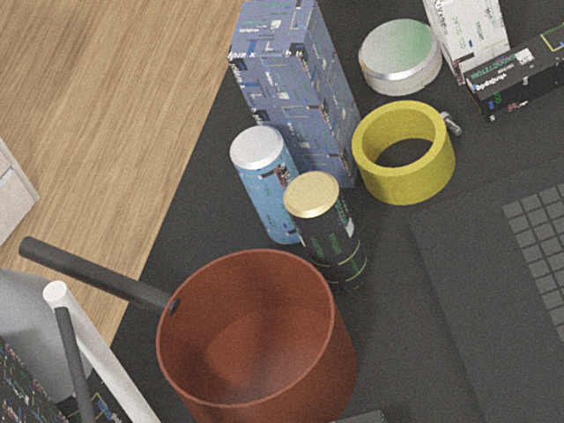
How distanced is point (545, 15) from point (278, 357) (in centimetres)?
48.1

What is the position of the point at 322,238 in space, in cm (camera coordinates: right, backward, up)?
(3.7, -149.8, -2.5)

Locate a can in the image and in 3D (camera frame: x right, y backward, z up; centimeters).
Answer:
(400, 57), at (12.4, -168.7, 16.1)

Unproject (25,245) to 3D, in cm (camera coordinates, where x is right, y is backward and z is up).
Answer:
(-24.8, -155.7, -3.3)

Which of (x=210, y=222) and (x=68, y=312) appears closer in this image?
(x=68, y=312)

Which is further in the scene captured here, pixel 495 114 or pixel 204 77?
pixel 204 77

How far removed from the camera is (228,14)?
3.017m

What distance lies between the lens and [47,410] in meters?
1.332

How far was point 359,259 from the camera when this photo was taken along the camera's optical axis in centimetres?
154.5

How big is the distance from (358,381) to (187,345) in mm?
169

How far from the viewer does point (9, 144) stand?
297.5 cm

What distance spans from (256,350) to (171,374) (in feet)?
0.352

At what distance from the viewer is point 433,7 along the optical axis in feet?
5.339

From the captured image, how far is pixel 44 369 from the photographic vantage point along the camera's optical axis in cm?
135.8

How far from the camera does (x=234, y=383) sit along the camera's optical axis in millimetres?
1540

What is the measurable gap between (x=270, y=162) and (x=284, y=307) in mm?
150

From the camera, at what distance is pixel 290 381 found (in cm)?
152.4

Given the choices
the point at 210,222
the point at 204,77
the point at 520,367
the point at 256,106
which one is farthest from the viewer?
the point at 204,77
